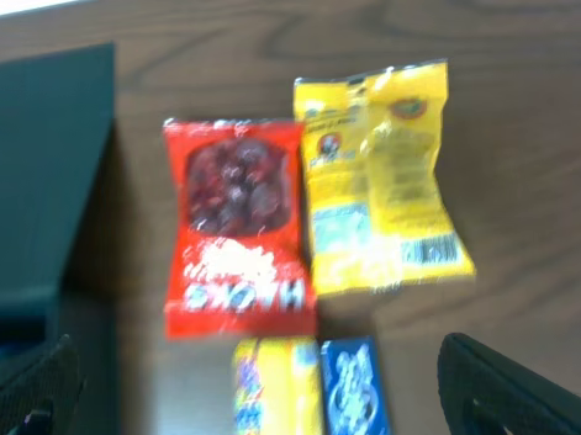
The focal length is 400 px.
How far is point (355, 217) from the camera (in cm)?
28.1
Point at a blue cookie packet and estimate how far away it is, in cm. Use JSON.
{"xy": [357, 408], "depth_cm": 26.3}
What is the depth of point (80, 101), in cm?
37.1
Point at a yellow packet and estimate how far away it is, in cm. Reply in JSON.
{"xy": [386, 244], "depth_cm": 27.3}
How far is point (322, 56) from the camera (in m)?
0.35
